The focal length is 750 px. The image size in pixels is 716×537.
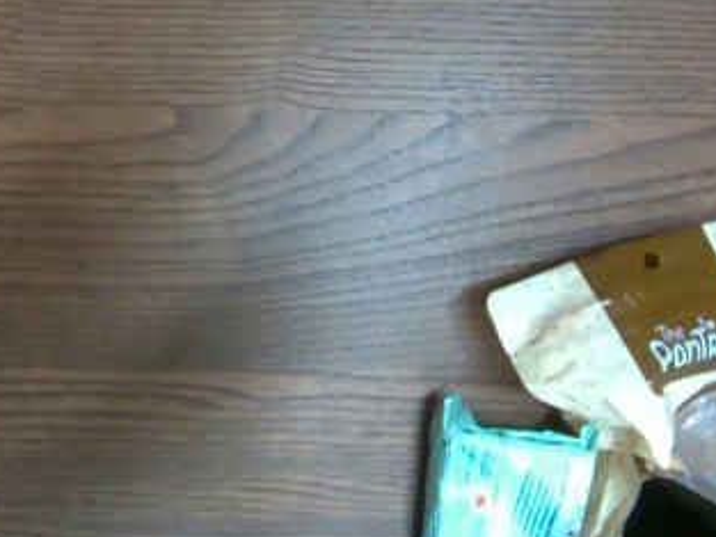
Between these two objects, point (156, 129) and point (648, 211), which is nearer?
point (156, 129)

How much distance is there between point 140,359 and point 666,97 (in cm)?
27.9

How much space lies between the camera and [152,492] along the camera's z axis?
1.123ft

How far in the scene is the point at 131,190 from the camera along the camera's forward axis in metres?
0.333

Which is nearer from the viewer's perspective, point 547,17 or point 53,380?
point 53,380

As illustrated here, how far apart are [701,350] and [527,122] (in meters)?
0.125

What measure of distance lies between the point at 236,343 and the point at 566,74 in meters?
0.201

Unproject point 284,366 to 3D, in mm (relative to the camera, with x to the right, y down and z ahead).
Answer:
(-35, 46, 349)

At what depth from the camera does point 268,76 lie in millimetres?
341

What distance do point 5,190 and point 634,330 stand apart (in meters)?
0.282

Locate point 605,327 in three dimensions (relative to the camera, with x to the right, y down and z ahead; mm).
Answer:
(101, 24, 324)

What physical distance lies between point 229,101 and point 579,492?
234 mm

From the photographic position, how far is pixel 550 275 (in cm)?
33.7

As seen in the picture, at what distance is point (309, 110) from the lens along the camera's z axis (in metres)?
0.345

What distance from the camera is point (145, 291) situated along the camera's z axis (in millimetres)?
337

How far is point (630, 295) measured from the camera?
33.2cm

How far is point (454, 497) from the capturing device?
0.339 meters

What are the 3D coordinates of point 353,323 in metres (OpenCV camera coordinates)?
(-0.003, 0.026, 0.353)

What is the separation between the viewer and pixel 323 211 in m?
0.348

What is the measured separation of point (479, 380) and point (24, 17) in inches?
10.72

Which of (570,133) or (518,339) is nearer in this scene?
(518,339)
